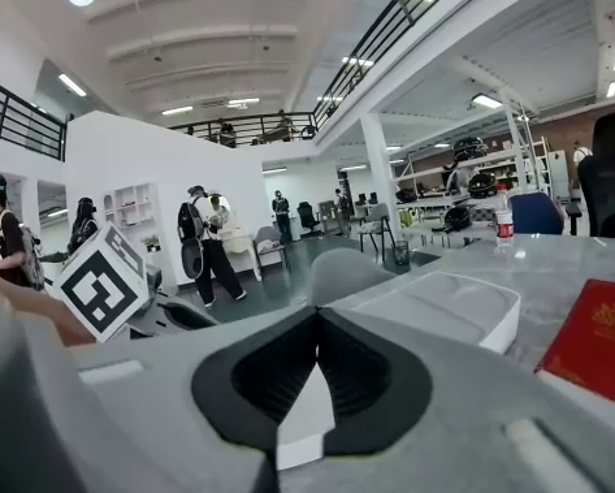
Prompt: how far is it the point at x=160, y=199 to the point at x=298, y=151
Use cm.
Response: 357.9 centimeters

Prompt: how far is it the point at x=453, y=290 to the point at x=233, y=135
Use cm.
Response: 618.4 centimeters

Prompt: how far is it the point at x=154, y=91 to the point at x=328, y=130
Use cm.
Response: 652.0 centimeters

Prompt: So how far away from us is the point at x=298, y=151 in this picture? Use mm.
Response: 4959 millimeters

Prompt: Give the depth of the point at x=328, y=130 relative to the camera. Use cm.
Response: 409.6 centimeters

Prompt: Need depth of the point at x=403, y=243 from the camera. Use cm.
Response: 246.6 centimeters

